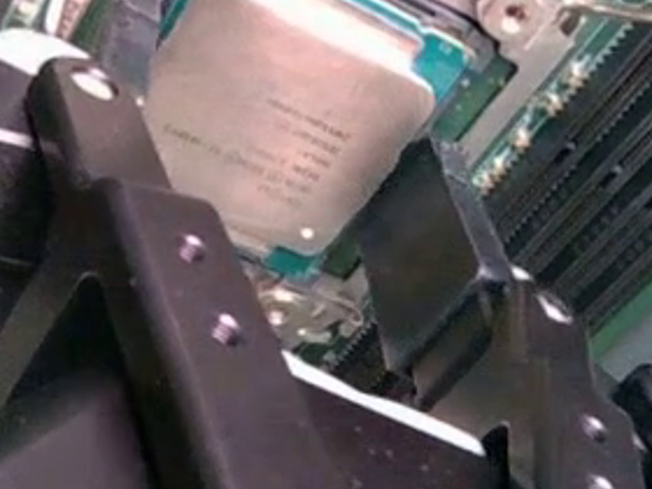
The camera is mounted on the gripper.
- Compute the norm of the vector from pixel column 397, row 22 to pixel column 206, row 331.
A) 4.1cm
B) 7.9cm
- B) 7.9cm
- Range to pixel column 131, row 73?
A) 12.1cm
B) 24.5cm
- A) 12.1cm
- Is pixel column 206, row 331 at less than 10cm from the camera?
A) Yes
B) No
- A) Yes
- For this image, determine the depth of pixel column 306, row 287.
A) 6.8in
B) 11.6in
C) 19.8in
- A) 6.8in
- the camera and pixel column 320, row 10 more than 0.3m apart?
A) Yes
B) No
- B) No
